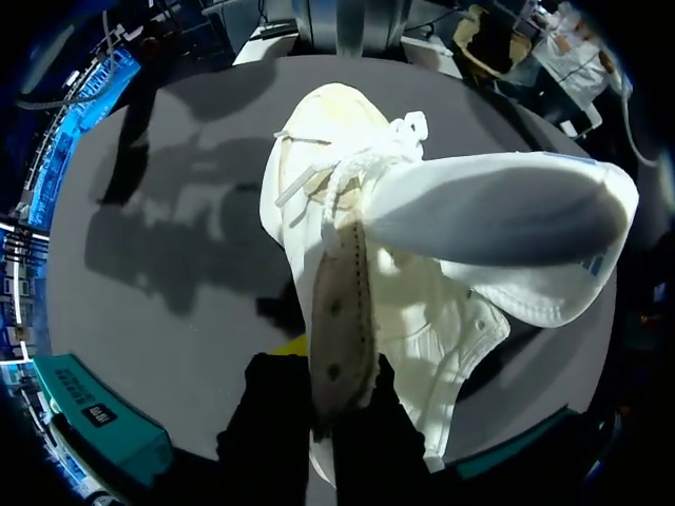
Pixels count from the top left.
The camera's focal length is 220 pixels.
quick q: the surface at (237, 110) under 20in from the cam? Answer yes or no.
Yes.

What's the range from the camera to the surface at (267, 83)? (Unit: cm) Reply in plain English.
The surface at (267, 83) appears at a camera distance of 24.6cm.

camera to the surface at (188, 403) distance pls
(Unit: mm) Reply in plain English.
From the viewpoint of this photo, the surface at (188, 403) is 190mm away.

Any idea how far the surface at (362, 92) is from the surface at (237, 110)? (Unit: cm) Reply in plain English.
The surface at (237, 110) lies at a distance from the surface at (362, 92) of about 17.0cm.

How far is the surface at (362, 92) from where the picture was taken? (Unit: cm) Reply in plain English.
The distance between the lens and the surface at (362, 92) is 24.0cm.

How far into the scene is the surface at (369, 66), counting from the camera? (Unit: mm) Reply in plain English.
The distance from the camera to the surface at (369, 66) is 248mm.

